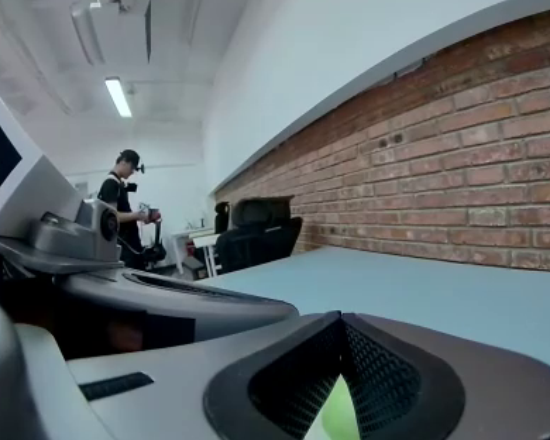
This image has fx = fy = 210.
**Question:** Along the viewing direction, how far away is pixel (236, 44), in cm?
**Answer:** approximately 193.8 centimeters

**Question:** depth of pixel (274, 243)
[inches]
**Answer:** approximately 44.1 inches

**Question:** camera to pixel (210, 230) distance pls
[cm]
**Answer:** approximately 415.2 centimeters

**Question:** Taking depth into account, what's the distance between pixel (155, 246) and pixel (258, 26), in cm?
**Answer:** approximately 363.8 centimeters

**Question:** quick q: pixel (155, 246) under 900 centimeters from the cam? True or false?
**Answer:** true

